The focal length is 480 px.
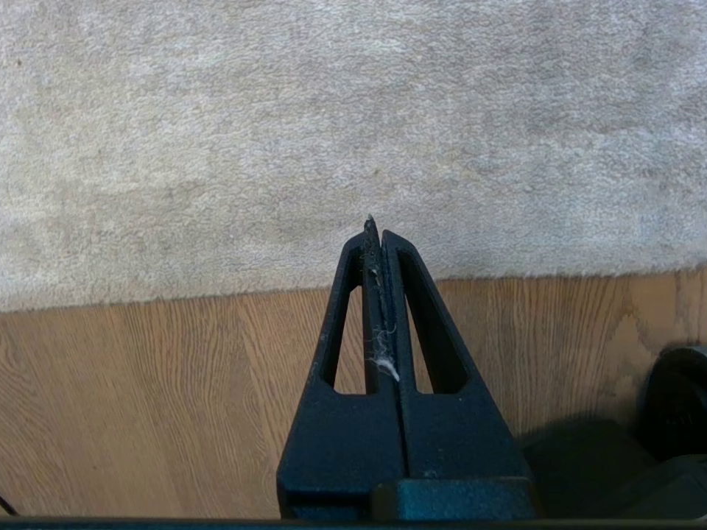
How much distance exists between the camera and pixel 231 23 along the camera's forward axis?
0.39 meters

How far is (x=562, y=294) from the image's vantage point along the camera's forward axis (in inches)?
19.34

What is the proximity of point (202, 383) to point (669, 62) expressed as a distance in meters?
0.54

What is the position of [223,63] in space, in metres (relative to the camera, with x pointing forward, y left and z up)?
(0.397, 0.108, 0.168)

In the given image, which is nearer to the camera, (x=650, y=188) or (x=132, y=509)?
(x=650, y=188)

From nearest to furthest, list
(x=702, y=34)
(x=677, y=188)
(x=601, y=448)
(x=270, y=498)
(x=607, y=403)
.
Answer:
(x=702, y=34) → (x=677, y=188) → (x=601, y=448) → (x=607, y=403) → (x=270, y=498)

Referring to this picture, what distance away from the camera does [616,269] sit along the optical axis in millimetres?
451

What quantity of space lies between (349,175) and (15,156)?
1.013ft

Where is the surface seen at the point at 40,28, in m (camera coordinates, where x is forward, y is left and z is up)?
(0.388, 0.259, 0.196)

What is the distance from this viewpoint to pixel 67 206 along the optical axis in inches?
17.73

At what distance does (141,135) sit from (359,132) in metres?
0.19

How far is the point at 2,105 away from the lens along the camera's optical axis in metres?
0.41

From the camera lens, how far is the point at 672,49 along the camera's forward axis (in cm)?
38.8

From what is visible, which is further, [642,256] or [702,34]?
[642,256]

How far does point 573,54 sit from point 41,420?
0.69 meters

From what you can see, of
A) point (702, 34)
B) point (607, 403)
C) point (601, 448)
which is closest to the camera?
point (702, 34)

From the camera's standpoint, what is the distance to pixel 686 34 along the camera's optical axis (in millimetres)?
384

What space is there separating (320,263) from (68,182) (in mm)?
249

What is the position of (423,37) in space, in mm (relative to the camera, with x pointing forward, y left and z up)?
(389, -56, 183)

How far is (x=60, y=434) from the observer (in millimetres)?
576

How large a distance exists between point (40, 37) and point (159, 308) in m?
0.27

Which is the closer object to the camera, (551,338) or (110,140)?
(110,140)

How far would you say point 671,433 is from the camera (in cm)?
49.1
